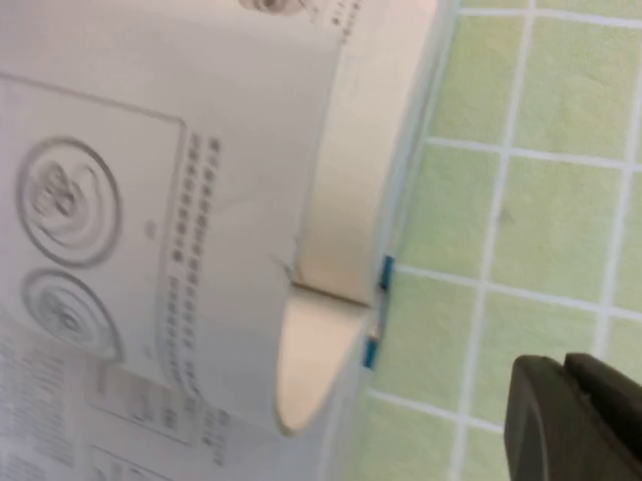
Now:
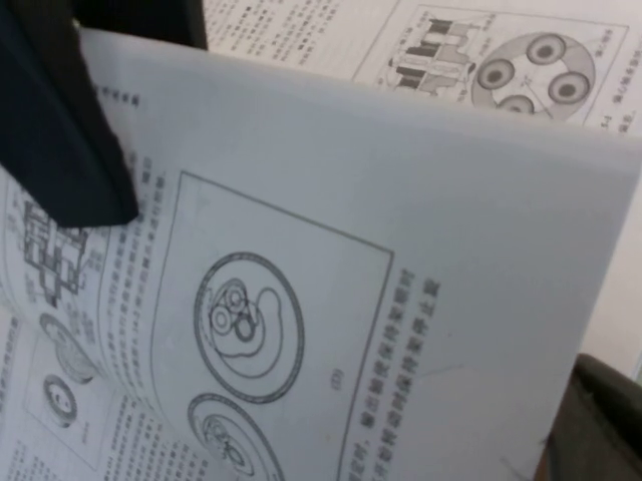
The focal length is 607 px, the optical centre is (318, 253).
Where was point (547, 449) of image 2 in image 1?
on the gripper
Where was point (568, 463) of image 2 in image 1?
on the gripper
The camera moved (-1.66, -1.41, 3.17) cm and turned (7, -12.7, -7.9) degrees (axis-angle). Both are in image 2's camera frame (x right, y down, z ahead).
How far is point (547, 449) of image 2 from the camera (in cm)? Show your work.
Same point in image 1: it moves with the camera, so can't triangulate
Depth: about 7.4 cm
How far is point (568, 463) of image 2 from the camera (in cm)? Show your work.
Same point in image 1: it moves with the camera, so can't triangulate
Depth: about 7.0 cm
